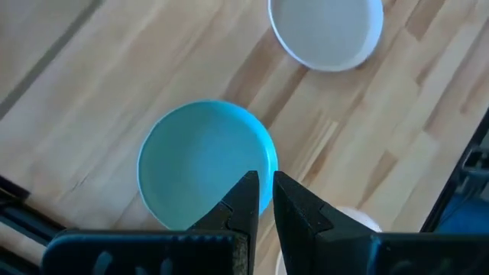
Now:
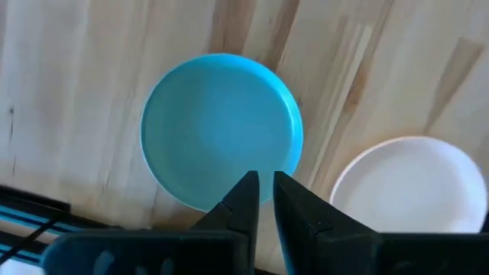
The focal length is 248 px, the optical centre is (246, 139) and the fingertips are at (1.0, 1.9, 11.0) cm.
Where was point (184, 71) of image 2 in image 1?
[199, 107]
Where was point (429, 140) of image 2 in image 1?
[360, 213]
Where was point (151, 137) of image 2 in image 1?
[150, 150]
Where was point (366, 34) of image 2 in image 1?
[332, 127]
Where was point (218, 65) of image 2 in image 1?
[226, 112]
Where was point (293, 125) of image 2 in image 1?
[269, 175]
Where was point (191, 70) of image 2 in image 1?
[204, 108]
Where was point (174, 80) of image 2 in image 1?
[188, 112]
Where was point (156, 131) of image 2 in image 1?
[156, 146]
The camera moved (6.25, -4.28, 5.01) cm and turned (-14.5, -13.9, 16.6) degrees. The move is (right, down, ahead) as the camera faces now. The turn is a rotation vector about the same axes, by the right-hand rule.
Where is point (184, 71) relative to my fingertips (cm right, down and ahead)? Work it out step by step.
Same point in image 1: (199, 107)
Lens distortion: small
With the camera's turn undone = (199, 107) rotated by (14.5, 13.9, -16.6) degrees = (241, 49)
Disparity in x = 241 − 184 = 57 px
Pixels from centre = 241 − 246 = -5 px
Depth = (focal length × move right − pixels from centre × move ahead) ÷ disparity = (248 × 6.25 − (-5) × 5.01) ÷ 57 = (1550 − (-25.05)) ÷ 57 = 1575.05 ÷ 57 = 27.6 cm
Right of the camera = (x − centre x) × depth ÷ focal length = (184 − 246) × 27.6 ÷ 248 = -6.9 cm
Down from the camera = (y − centre y) × depth ÷ focal length = (71 − 139) × 27.6 ÷ 248 = -7.6 cm
From the fingertips = (right, down, depth) − fingertips = (-6.9, -7.6, 27.6) − (1.0, 1.9, 11.0) = (-7.9, -9.5, 16.6) cm
Is that point where the fingertips would close? no
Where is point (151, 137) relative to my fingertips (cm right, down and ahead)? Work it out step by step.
Same point in image 1: (150, 150)
Lens distortion: small
With the camera's turn undone = (150, 150) rotated by (14.5, 13.9, -16.6) degrees = (211, 106)
Disparity in x = 211 − 151 = 60 px
Pixels from centre = 211 − 246 = -35 px
Depth = (focal length × move right − pixels from centre × move ahead) ÷ disparity = (248 × 6.25 − (-35) × 5.01) ÷ 60 = (1550 − (-175.35)) ÷ 60 = 1725.35 ÷ 60 = 28.8 cm
Right of the camera = (x − centre x) × depth ÷ focal length = (151 − 246) × 28.8 ÷ 248 = -11.0 cm
Down from the camera = (y − centre y) × depth ÷ focal length = (137 − 139) × 28.8 ÷ 248 = -0.2 cm
From the fingertips = (right, down, depth) − fingertips = (-11.0, -0.2, 28.8) − (1.0, 1.9, 11.0) = (-12.0, -2.1, 17.8) cm
Is that point where the fingertips would close? no
